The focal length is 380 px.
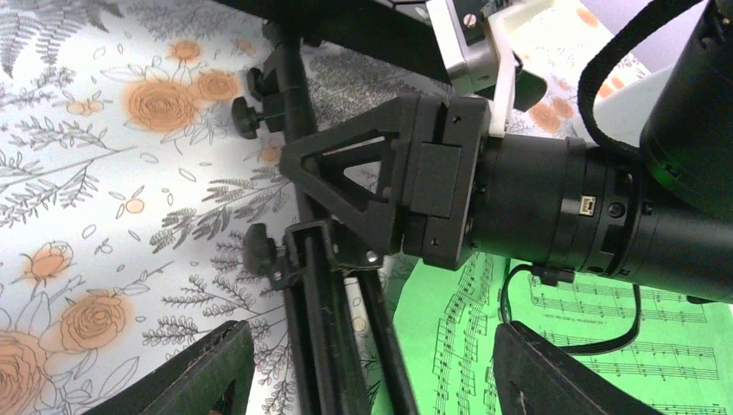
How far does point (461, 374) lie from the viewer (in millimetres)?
231

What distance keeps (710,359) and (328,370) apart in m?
0.327

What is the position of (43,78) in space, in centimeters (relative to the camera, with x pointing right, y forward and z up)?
(-20.3, 23.2, 8.0)

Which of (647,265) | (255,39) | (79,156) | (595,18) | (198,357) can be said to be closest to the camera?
(198,357)

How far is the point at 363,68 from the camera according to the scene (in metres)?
0.338

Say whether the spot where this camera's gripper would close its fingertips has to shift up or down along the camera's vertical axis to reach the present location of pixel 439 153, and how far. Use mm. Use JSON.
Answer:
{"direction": "up", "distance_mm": 54}

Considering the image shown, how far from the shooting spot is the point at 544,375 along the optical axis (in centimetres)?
6.8

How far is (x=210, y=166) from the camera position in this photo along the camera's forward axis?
243 mm

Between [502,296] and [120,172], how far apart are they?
0.261 m

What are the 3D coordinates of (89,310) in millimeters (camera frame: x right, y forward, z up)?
(-139, 184, -52)

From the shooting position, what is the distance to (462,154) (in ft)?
0.440

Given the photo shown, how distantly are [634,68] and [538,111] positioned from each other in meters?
0.261

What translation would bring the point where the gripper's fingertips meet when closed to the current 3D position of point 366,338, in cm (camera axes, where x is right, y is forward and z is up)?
(-0.2, 12.8, -4.4)

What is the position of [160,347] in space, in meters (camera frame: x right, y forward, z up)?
(-0.105, 0.187, -0.071)

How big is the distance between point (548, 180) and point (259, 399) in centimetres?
17.3

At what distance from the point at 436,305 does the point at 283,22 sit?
21.5cm

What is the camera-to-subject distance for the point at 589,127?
0.140m

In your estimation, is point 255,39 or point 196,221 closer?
point 196,221

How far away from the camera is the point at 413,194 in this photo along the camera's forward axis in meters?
0.143

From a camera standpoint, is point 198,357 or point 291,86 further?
point 291,86

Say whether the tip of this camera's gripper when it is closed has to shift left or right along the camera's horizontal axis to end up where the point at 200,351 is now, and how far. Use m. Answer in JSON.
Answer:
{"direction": "left", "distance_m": 0.035}

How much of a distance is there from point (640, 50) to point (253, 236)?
2.205 feet

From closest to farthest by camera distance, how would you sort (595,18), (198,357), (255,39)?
(198,357), (255,39), (595,18)

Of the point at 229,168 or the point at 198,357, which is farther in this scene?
the point at 229,168

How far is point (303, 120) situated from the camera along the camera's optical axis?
22.6cm

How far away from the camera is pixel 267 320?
0.211 meters

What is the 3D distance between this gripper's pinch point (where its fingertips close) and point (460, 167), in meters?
0.070
